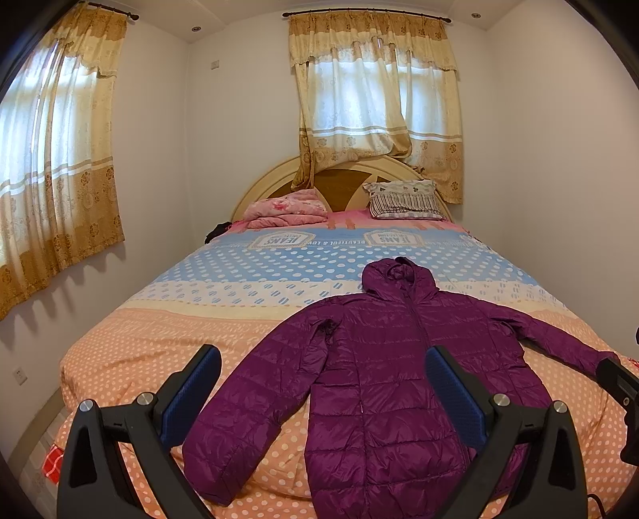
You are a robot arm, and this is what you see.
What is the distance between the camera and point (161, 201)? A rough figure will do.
Point (161, 201) lies at roughly 6 feet from the camera.
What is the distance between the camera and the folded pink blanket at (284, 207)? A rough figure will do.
The folded pink blanket at (284, 207) lies at roughly 5 feet from the camera.
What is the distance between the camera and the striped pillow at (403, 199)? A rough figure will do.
The striped pillow at (403, 199) lies at roughly 6 feet from the camera.
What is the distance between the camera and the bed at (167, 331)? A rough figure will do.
The bed at (167, 331) lies at roughly 2 feet from the camera.
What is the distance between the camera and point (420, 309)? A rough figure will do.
Point (420, 309) lies at roughly 2 feet from the camera.
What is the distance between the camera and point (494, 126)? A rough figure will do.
Point (494, 126) lies at roughly 5 feet from the camera.
